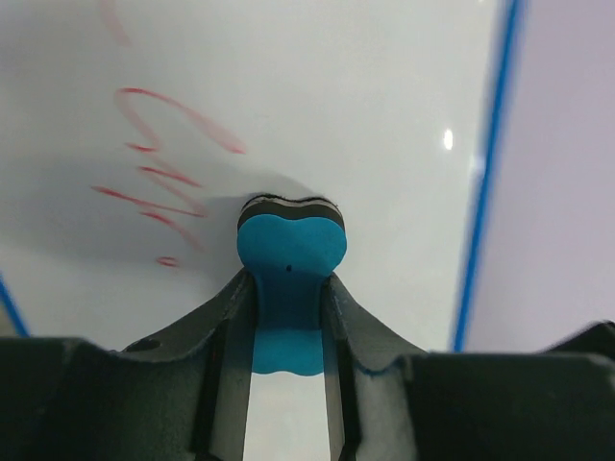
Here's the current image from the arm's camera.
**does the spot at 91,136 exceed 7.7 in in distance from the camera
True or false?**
False.

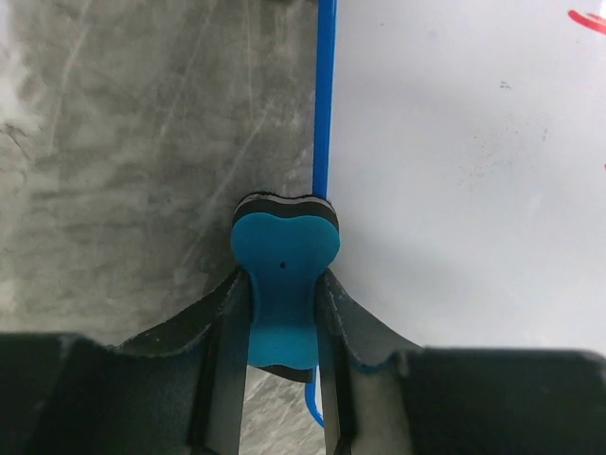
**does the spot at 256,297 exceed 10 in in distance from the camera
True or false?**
False.

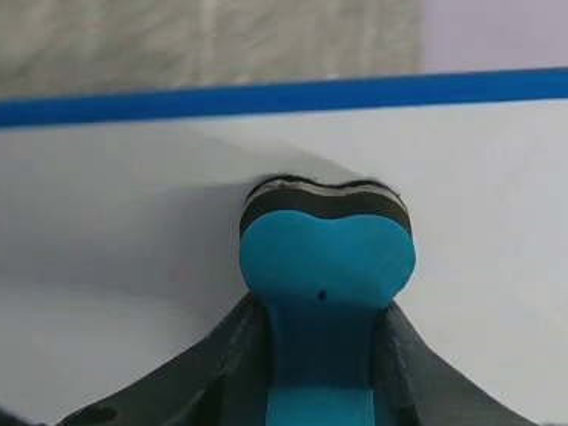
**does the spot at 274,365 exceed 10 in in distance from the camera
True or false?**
False.

